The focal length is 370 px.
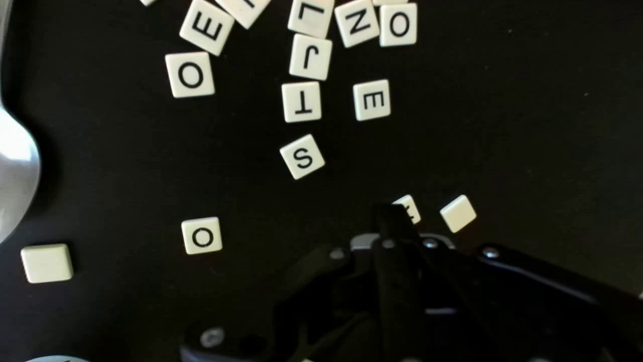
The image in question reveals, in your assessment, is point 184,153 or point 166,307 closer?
point 184,153

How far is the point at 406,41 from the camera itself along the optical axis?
19.0 centimetres

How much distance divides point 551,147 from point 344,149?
138mm

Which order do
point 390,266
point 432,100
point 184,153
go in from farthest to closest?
1. point 432,100
2. point 184,153
3. point 390,266

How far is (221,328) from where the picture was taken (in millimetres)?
88

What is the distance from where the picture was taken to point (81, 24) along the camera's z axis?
0.512 ft

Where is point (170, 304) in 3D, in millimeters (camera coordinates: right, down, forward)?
(-87, 68, 209)

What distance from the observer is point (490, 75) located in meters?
0.21

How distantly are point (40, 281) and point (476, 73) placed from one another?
0.26 m

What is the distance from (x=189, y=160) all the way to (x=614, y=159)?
0.899 feet

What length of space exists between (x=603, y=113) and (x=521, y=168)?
2.50 inches

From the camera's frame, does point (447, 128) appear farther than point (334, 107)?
Yes

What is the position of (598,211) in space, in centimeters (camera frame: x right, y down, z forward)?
(19.7, 2.0, 26.4)

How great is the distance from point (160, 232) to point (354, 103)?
0.403ft

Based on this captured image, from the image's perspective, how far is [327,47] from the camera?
18.2cm

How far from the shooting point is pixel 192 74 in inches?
6.76

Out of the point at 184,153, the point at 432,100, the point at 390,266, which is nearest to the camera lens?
the point at 390,266

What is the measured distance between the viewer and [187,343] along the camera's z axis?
0.268 feet

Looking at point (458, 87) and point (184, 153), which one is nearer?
point (184, 153)

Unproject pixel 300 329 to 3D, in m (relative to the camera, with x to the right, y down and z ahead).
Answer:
(-0.007, 0.042, 0.106)

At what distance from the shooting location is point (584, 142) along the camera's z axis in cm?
24.1

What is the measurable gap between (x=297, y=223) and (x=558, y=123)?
0.574 feet

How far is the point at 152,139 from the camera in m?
0.18
